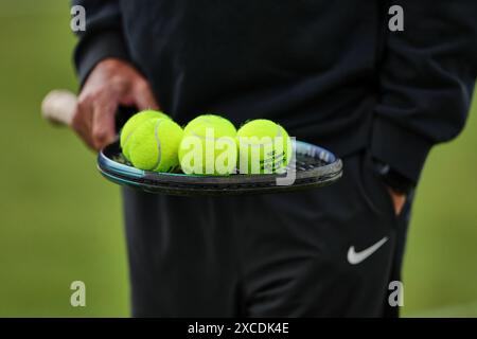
- the surface at (382, 23) vs the tennis racket located at (173, 183) nearer camera: The tennis racket located at (173, 183)
- lens-to-tennis ball located at (209, 146) distance: 1.38 metres
- the black track pants located at (268, 251) camera range: 1.59 metres
- distance camera to the surface at (356, 91): 1.60 metres
- the surface at (107, 49) distance from viewpoint: 1.70 metres
- point-to-point distance the pants pocket located at (375, 190)–the tennis ball located at (209, 146): 0.31 metres
